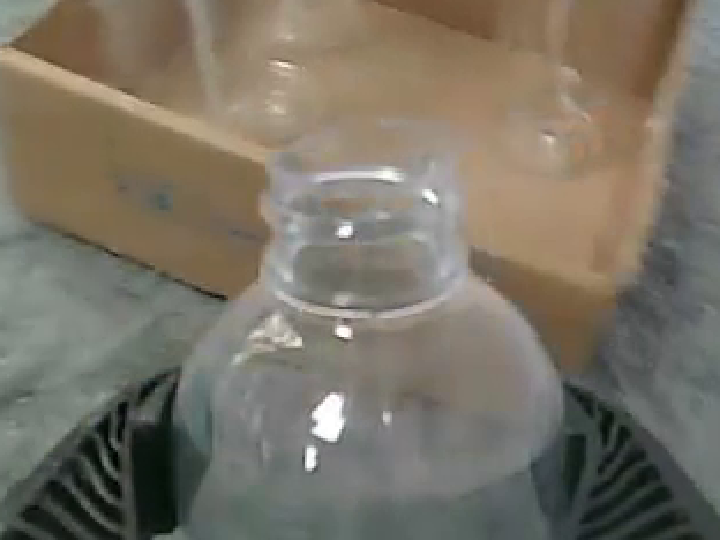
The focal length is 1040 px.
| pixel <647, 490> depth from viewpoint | 10.5 centimeters |
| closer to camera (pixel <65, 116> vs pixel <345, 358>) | pixel <345, 358> |
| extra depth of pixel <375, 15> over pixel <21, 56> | 13.8 centimeters |
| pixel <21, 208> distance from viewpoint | 30.7 centimeters |
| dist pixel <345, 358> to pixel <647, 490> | 3.3 centimeters |
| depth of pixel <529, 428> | 11.4 centimeters |
